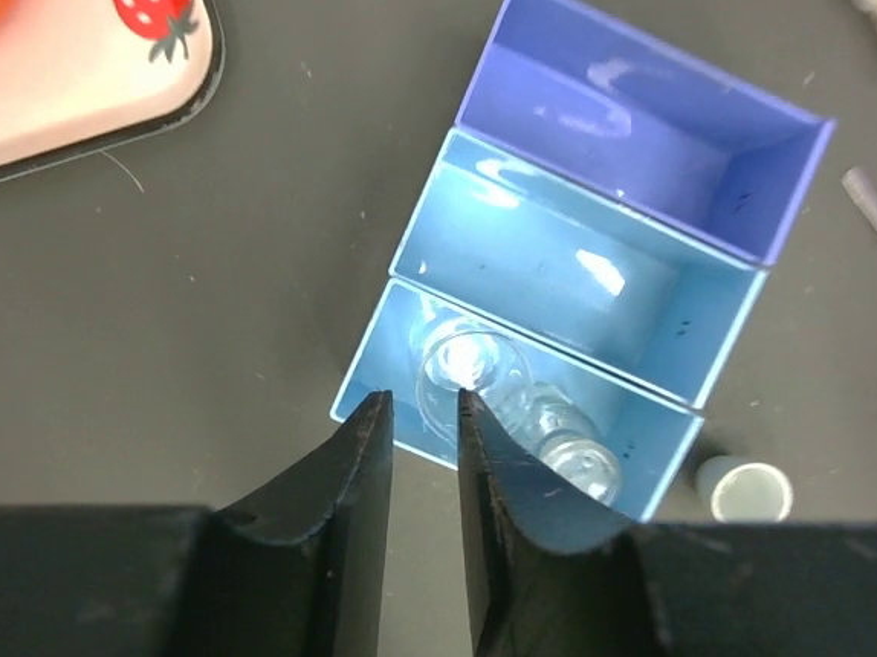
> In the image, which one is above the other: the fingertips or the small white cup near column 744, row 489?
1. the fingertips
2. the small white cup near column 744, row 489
1
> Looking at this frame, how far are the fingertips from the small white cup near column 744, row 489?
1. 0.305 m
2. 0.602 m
1
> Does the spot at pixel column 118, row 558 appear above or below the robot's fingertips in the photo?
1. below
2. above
1
